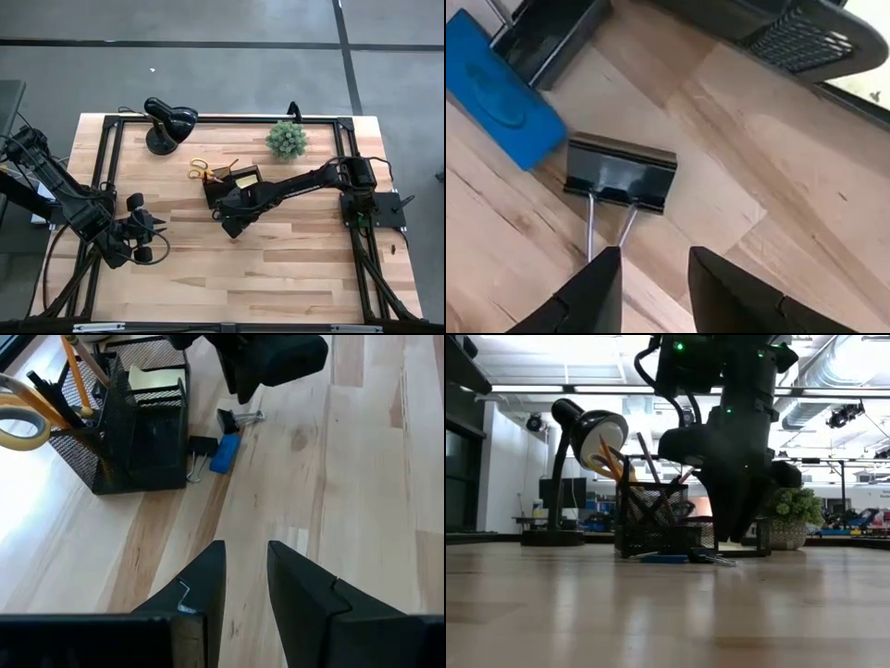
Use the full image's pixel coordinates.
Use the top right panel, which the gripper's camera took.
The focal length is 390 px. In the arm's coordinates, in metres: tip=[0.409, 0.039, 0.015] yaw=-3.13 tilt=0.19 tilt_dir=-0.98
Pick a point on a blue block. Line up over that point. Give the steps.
Blue block: pixel (493, 88)
Going straight down, the gripper lands at: (660, 237)
Gap right in the image ≈ -0.050 m
Gap up in the image ≈ 0.048 m
Image right, in the arm's axes = (cos(yaw), sin(yaw)) = (cos(-3.13), sin(-3.13)) = (-1.000, -0.012)
Image up, in the arm's axes = (-sin(yaw), cos(yaw)) = (0.012, -1.000)
Move = gap right × image right + gap up × image up = -0.050 × (-1.000, -0.012) + 0.048 × (0.012, -1.000) = (0.051, -0.047) m
Goal = tip + move = (0.409, 0.039) + (0.051, -0.047) = (0.460, -0.008) m
Distance to move = √(0.051² + (-0.047)²) = 0.069 m
Lined up before the move (within 0.02 m)? 0.069 ≥ 0.02, so no
